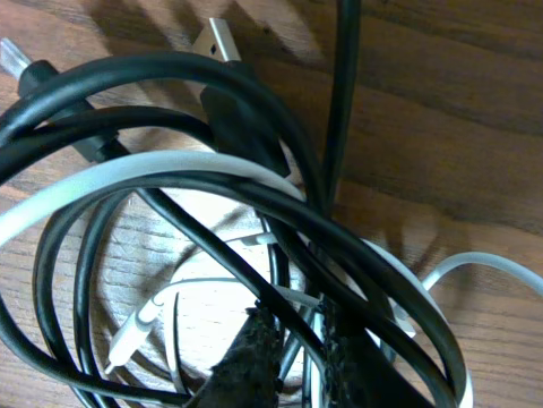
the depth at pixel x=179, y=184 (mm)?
76
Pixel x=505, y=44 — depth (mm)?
83
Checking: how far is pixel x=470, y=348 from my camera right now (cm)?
12
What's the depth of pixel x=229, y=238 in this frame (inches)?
4
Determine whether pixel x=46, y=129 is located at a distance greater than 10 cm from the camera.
No
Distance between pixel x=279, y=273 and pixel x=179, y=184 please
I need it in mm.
42
